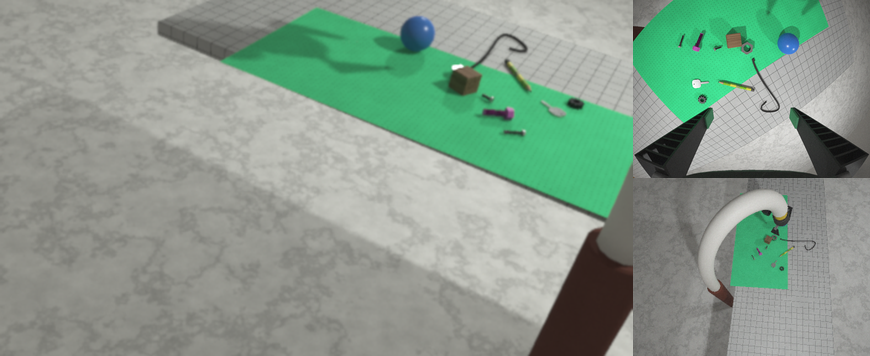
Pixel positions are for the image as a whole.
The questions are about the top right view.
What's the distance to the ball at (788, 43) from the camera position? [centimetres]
30.0 centimetres
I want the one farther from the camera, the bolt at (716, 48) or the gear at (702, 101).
The gear
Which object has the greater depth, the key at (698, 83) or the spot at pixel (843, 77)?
The spot at pixel (843, 77)
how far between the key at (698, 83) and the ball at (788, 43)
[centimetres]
28.5 centimetres
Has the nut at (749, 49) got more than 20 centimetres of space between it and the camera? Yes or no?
Yes
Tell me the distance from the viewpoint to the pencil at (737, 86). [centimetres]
36.7 centimetres
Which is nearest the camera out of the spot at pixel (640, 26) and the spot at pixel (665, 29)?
The spot at pixel (665, 29)
